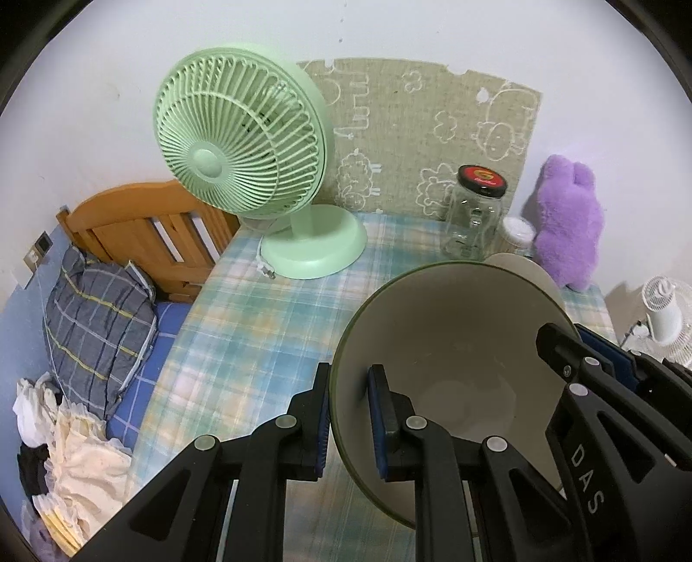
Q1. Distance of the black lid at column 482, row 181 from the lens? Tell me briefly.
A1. Maybe 27.9 cm.

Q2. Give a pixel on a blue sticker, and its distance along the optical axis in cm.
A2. I don't see any blue sticker in this image.

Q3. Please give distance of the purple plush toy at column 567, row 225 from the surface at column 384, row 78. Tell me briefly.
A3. Somewhere around 34.0 cm.

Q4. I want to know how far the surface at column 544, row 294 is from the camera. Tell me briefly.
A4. 10.4 cm, roughly.

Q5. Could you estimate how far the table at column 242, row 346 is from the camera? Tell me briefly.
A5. Its depth is about 31.3 cm.

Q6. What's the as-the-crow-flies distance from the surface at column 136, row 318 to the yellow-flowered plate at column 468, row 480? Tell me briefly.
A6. I don't see a yellow-flowered plate.

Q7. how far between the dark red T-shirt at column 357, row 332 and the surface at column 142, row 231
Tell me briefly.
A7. No dark red T-shirt in view, so I can't say.

